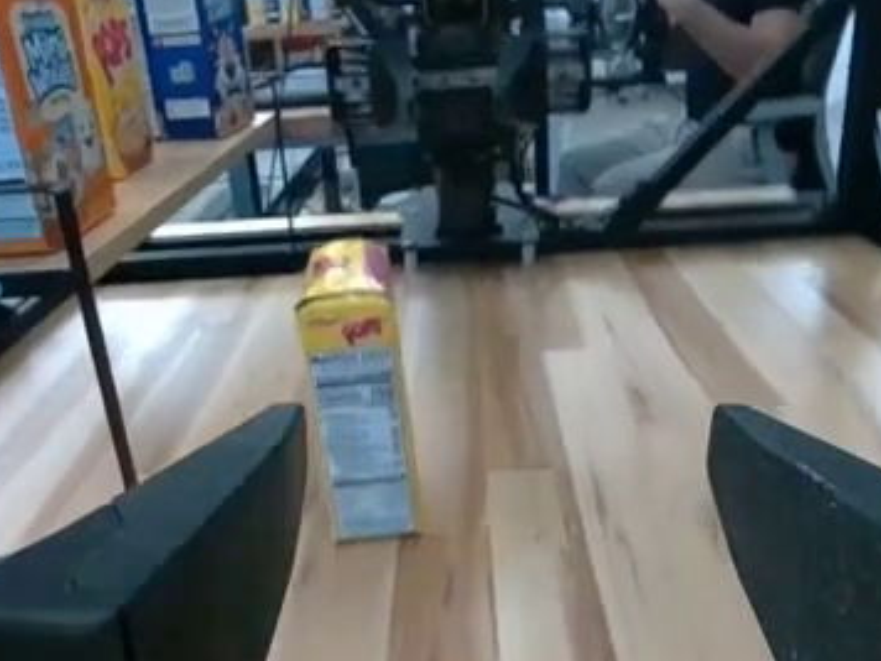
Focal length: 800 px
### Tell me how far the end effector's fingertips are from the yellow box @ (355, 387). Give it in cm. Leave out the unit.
24.3

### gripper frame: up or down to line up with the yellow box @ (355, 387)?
down

